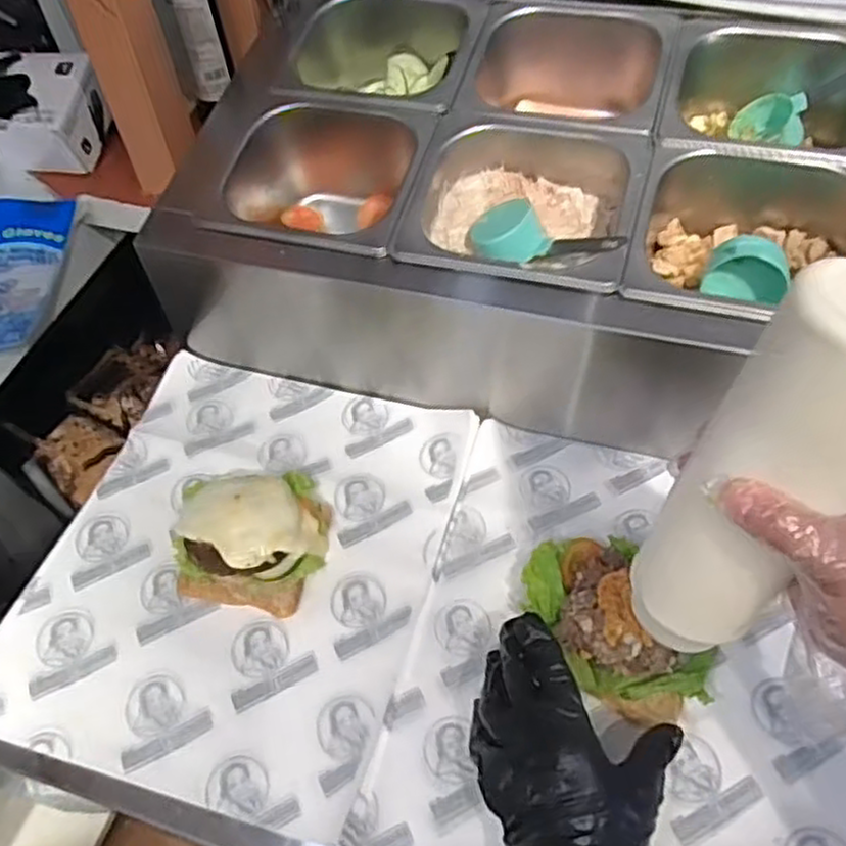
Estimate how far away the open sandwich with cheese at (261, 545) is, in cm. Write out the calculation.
Opposite edges: (172, 544), (329, 544)
True span ≈ 12.3 cm
Span in the image = 329 - 172 = 157 px
Focal length ≈ 750 px
Depth = focal length · true span / span in the image = 750 · 12.3 / 157 = 58.8 cm
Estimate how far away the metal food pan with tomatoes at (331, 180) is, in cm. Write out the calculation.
Opposite edges: (201, 223), (434, 118)
True span ≈ 22.8 cm
Span in the image = √((434 - 201)² + (223 - 118)²) = 256 px
Depth = focal length · true span / span in the image = 750 · 22.8 / 256 = 66.8 cm
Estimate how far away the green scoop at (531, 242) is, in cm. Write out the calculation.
Opposite edges: (477, 255), (625, 237)
True span ≈ 11.5 cm
Span in the image = √((625 - 477)² + (255 - 237)²) = 149 px
Depth = focal length · true span / span in the image = 750 · 11.5 / 149 = 57.9 cm
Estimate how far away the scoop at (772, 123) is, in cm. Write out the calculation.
Opposite edges: (727, 126), (804, 126)
True span ≈ 6.8 cm
Span in the image = 804 - 727 = 77 px
Depth = focal length · true span / span in the image = 750 · 6.8 / 77 = 66.2 cm
